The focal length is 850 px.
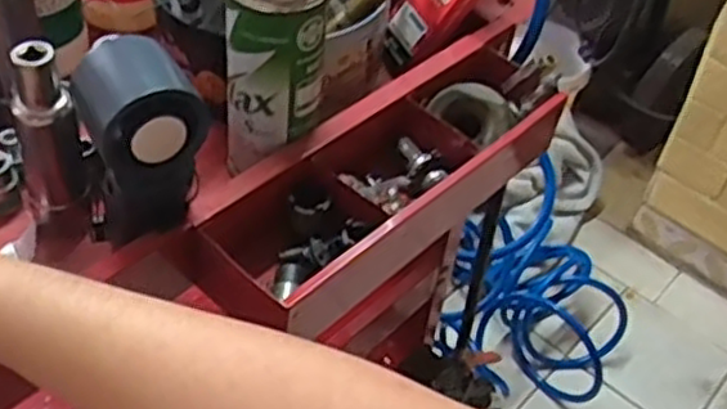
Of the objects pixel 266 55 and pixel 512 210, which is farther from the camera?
pixel 512 210

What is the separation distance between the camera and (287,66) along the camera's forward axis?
0.538m

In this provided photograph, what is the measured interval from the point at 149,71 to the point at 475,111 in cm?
27.7

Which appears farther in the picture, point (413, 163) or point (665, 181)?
point (665, 181)

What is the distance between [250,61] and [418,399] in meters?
0.268

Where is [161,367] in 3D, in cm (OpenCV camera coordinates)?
(-9.1, 7.3, 37.9)

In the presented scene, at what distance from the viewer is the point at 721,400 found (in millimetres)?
1401

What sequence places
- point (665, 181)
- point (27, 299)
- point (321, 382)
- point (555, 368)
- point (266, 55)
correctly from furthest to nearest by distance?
1. point (665, 181)
2. point (555, 368)
3. point (266, 55)
4. point (27, 299)
5. point (321, 382)

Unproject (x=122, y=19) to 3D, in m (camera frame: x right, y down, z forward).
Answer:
(-0.206, -0.158, 0.708)

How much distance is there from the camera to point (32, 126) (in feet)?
1.674

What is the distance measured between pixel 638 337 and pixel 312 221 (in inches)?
42.05

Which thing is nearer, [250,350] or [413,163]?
[250,350]

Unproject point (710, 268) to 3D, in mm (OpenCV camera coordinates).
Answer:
(622, 112, 1560)

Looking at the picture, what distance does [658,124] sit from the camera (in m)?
1.657

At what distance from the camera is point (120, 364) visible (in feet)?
1.257

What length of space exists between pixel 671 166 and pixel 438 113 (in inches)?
38.46

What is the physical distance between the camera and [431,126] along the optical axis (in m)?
0.628

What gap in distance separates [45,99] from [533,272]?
3.560 feet

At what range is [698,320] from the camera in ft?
4.935

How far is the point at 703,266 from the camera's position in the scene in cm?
156.9

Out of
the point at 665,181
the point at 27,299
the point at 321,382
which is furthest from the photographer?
the point at 665,181

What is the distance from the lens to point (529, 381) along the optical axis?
1.369m

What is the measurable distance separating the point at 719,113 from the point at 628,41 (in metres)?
0.246
